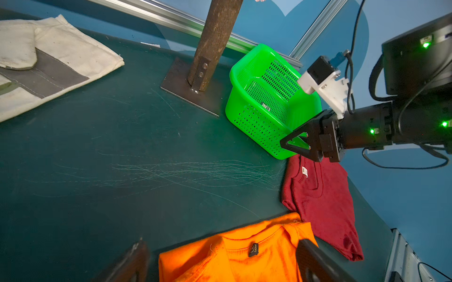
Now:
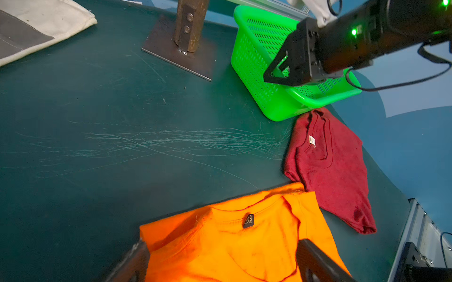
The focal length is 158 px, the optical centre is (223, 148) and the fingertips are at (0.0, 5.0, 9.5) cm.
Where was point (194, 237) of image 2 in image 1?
[209, 265]
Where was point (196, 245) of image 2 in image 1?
[211, 273]
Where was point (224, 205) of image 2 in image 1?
[232, 234]
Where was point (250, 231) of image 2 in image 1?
[255, 260]
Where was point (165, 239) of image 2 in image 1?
[182, 267]
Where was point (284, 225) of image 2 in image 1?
[284, 253]
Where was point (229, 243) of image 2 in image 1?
[237, 271]
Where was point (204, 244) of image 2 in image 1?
[217, 272]
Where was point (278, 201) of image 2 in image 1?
[278, 231]
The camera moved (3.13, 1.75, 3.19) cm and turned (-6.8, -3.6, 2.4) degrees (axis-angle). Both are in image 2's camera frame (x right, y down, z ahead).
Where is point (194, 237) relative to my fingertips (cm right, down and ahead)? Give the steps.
Match in image 1: (209, 265)
Lens distortion: small
Corrected for the turn = (209, 265) rotated by (6.8, 3.6, -2.4) degrees = (224, 238)
Disparity in x = 224 - 194 = 30 px
Pixels from centre = 224 - 223 = 1 px
Depth = (focal length · move right - pixels from centre · move ahead) / disparity = (158 · 3.13 - 1 · 3.19) / 30 = (494.54 - 3.19) / 30 = 491.35 / 30 = 16.4 cm
Right of the camera ≈ -3.1 cm
Down from the camera ≈ 8.6 cm
From the fingertips = (right, down, depth) - fingertips = (-3.1, 8.6, 16.4) - (0.0, 5.0, 9.5) = (-3.1, 3.6, 6.9) cm
Between the fingers? no
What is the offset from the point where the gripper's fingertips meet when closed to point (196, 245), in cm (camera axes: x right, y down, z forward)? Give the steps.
Match in image 1: (211, 273)
Lens distortion: small
Corrected for the turn = (211, 273) rotated by (6.8, 3.6, -2.4) degrees = (226, 245)
Disparity in x = 226 - 196 = 30 px
Pixels from centre = 226 - 223 = 3 px
Depth = (focal length · move right - pixels from centre · move ahead) / disparity = (158 · 3.13 - 3 · 3.19) / 30 = (494.54 - 9.57) / 30 = 484.97 / 30 = 16.2 cm
Right of the camera ≈ -2.8 cm
Down from the camera ≈ 9.3 cm
From the fingertips = (right, down, depth) - fingertips = (-2.8, 9.3, 16.2) - (0.0, 5.0, 9.5) = (-2.8, 4.3, 6.7) cm
Between the fingers? no
